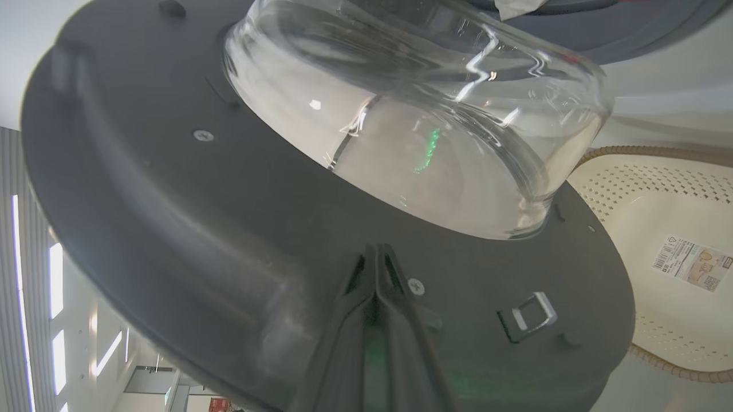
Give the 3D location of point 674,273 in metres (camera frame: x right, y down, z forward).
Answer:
(0.466, 0.063, 0.398)

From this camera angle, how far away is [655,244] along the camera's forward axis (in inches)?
15.37

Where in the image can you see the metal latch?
(529, 311)

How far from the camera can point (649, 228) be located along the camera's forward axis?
1.270ft

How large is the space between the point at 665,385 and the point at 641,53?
47.5 centimetres

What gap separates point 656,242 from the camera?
0.390m

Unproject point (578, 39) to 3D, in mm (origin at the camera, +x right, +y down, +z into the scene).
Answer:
(220, -197, 276)

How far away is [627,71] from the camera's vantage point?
0.282m

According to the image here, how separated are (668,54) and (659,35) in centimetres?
2.0

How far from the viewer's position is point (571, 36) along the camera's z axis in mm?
279

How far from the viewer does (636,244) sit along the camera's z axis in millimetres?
394

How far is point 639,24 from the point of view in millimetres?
238

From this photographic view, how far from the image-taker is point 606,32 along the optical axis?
25.9 cm
